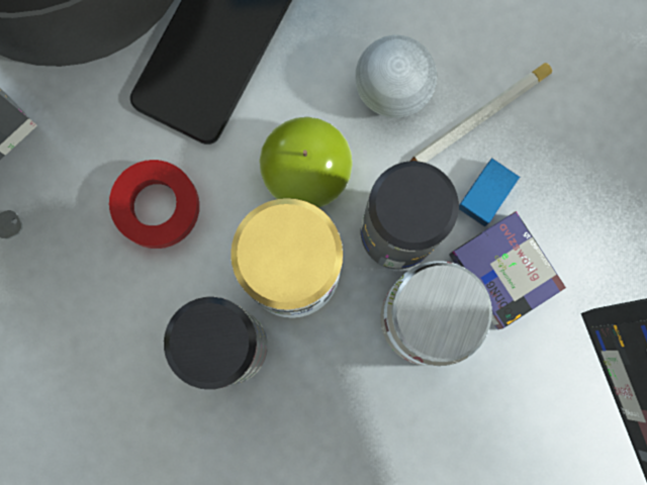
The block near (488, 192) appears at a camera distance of 721mm.
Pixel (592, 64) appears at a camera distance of 751mm.
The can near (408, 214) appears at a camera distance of 603mm.
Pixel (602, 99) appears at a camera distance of 748mm.
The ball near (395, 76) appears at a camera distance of 692mm.
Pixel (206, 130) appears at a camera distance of 737mm.
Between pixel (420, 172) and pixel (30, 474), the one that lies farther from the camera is pixel (30, 474).
